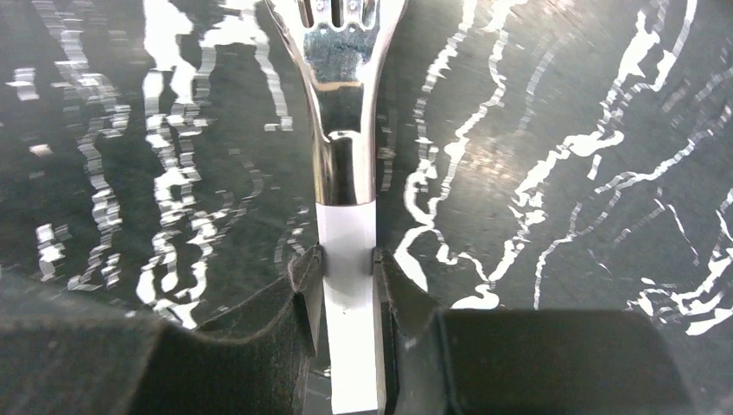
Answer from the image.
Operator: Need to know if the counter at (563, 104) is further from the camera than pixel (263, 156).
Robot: no
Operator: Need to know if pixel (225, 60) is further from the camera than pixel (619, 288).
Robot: no
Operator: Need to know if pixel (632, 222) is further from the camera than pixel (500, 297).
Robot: no
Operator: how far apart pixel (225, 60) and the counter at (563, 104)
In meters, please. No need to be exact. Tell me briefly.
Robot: About 0.15 metres, straight-line.
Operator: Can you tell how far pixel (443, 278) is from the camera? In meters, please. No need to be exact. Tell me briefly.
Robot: Roughly 0.21 metres from the viewpoint.
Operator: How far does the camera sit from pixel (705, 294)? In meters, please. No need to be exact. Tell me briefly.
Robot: Maybe 0.19 metres.
